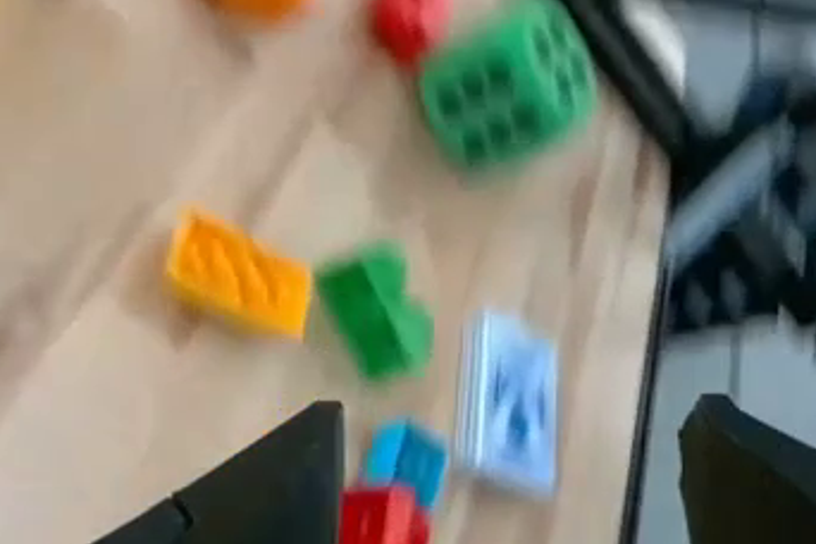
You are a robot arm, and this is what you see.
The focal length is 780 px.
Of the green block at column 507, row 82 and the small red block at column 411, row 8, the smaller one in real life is the small red block.
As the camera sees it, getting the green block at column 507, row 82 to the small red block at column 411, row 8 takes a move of 5 cm to the left, 5 cm up and 1 cm forward.
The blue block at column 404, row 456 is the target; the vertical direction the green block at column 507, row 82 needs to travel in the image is down.
